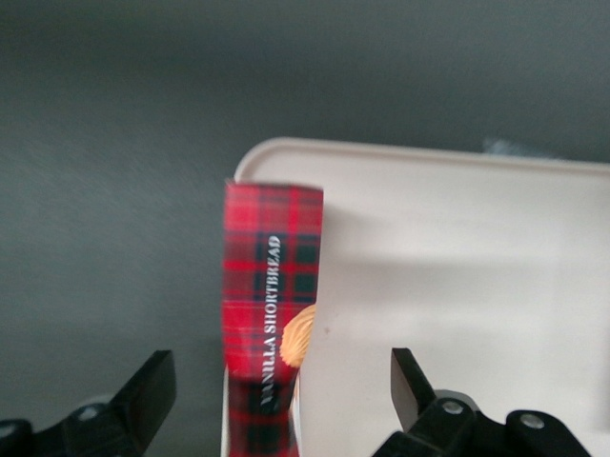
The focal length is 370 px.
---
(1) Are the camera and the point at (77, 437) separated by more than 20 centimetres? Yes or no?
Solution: no
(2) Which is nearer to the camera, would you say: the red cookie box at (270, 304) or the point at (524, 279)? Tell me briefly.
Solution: That would be the red cookie box at (270, 304).
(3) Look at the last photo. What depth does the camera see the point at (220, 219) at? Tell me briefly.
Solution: About 26.2 centimetres from the camera.
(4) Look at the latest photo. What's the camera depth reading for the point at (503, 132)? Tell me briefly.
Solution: About 28.5 centimetres.
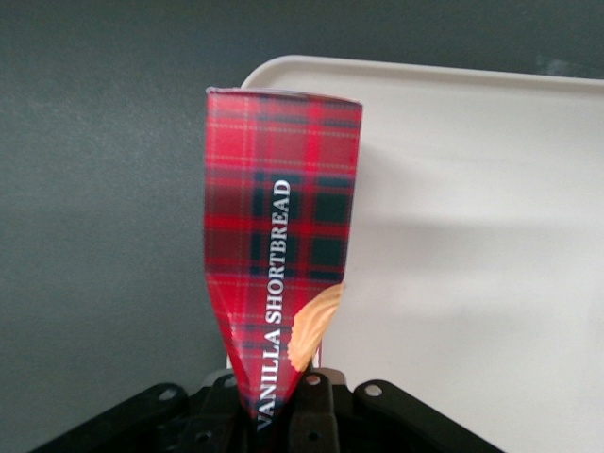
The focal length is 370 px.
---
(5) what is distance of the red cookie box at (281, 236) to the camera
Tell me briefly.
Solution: 10.5 centimetres from the camera.
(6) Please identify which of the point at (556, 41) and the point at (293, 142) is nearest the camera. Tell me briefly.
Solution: The point at (293, 142).
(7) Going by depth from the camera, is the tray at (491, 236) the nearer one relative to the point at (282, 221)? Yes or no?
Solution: no
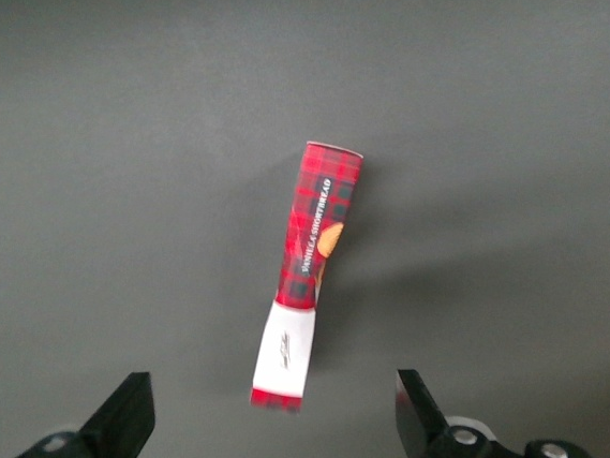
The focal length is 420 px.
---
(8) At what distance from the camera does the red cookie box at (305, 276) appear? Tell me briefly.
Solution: I'd say 30.2 centimetres.
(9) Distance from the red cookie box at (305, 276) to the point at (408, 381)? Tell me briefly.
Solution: My estimate is 17.2 centimetres.
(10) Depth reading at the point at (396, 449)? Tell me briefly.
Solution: It's roughly 44.4 centimetres from the lens.
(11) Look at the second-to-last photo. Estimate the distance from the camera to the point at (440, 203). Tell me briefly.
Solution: I'd estimate 23.1 centimetres.
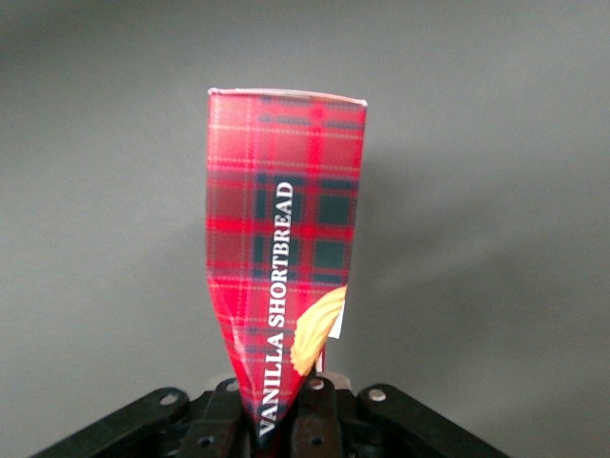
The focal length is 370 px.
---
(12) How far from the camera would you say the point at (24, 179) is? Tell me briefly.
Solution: It's roughly 33.1 centimetres from the lens.
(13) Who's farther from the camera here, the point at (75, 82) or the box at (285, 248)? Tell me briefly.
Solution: The point at (75, 82), it's more distant.
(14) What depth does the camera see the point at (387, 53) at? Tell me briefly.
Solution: About 29.2 centimetres from the camera.
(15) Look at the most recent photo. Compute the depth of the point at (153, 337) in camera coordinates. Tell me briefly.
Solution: 34.0 centimetres from the camera.
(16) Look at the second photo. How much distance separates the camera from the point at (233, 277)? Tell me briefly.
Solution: Estimated at 10.7 centimetres.
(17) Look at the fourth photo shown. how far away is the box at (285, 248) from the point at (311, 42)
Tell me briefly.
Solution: My estimate is 24.7 centimetres.
